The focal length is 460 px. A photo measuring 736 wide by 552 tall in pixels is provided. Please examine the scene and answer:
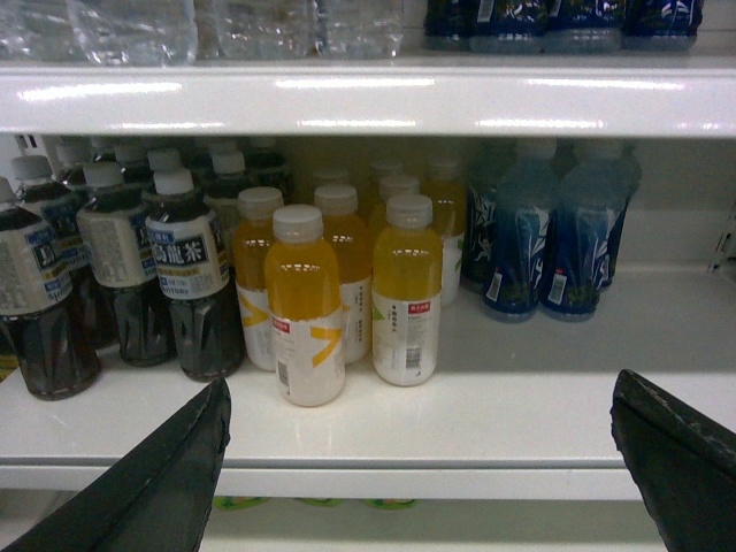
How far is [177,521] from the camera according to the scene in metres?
0.08

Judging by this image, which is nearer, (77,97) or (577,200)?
(77,97)

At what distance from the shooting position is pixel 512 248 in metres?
0.52

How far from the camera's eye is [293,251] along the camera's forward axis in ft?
1.21

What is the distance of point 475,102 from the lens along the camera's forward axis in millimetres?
232

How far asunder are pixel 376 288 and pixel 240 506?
1.330 ft

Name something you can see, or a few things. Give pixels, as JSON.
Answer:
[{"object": "water", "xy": [127, 29]}, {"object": "shelf", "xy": [368, 98]}]

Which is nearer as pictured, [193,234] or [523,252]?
[193,234]

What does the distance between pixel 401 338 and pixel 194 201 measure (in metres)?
0.22

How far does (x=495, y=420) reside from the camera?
426 millimetres

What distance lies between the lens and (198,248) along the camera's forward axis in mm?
399

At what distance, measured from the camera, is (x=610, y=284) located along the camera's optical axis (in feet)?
2.07

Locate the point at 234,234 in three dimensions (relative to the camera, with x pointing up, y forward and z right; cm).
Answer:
(5.0, 43.1, -13.4)

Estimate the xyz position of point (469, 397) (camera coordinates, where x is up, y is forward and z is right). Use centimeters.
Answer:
(-10.9, 45.2, 9.1)

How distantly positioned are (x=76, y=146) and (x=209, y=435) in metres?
0.53

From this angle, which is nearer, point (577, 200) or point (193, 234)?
point (193, 234)

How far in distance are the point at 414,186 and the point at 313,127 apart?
0.23 meters

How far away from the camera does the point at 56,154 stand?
0.49 m
